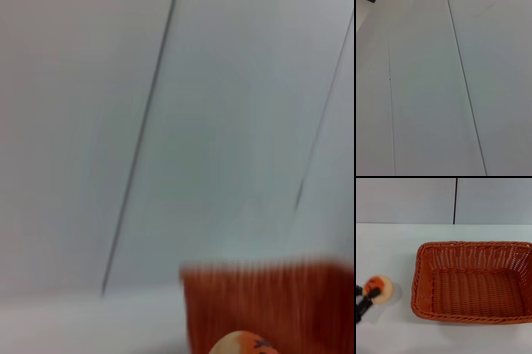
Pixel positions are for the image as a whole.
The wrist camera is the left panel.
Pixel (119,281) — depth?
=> Approximately 554 millimetres
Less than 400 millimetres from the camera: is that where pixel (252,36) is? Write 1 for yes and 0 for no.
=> 0
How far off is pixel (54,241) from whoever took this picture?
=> Approximately 491 millimetres
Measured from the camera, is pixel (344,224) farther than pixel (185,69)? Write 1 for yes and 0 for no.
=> 1
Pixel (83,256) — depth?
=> Approximately 521 millimetres
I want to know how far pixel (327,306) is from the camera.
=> Approximately 557 millimetres
